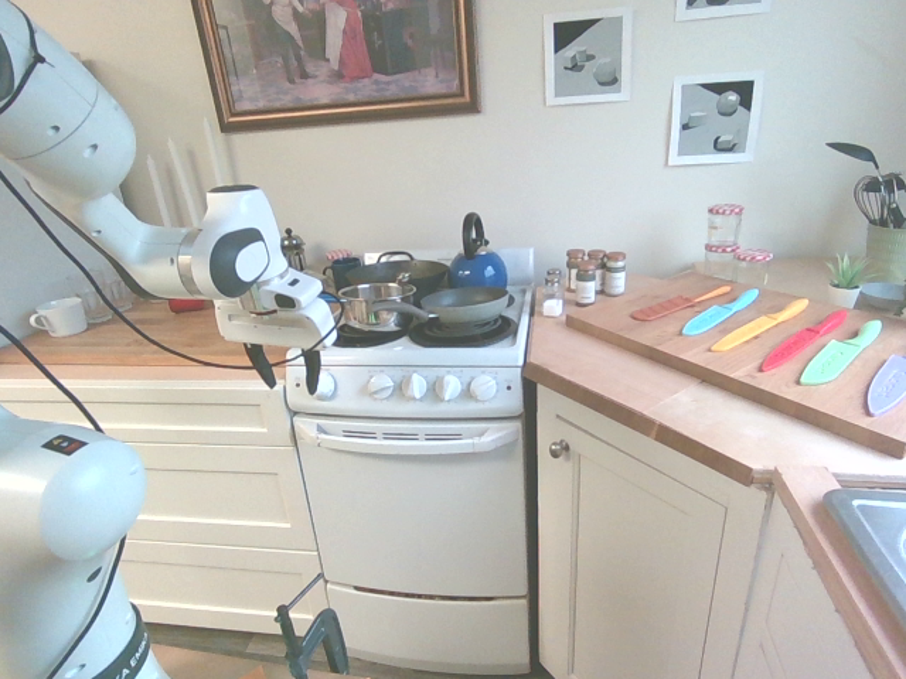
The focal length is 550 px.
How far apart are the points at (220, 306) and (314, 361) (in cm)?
17.3
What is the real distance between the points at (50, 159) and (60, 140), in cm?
2.6
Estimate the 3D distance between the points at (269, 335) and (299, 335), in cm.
5.9
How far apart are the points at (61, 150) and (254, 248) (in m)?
0.268
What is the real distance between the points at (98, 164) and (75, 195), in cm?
5.1
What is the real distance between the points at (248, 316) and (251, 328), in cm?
2.3
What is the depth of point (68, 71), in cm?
46.9
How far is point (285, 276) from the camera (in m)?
0.835
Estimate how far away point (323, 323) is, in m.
0.848
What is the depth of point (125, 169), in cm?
54.3
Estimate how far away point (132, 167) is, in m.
0.555
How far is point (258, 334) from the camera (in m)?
0.895
